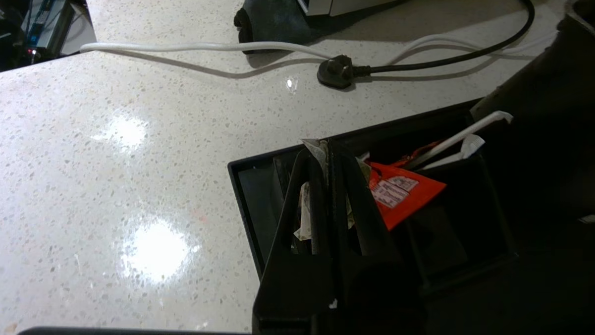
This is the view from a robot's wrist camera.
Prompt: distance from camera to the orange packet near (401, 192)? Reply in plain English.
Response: It's 20.3 cm away.

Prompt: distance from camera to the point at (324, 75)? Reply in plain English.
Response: It's 34.7 cm away.

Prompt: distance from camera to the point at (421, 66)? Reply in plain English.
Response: It's 36.1 cm away.

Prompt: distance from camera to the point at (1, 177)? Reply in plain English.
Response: It's 28.0 cm away.

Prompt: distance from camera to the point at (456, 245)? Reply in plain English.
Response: It's 28.8 cm away.

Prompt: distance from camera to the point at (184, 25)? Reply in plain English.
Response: It's 35.7 cm away.

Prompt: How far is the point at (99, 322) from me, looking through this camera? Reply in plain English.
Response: Approximately 24.6 cm.

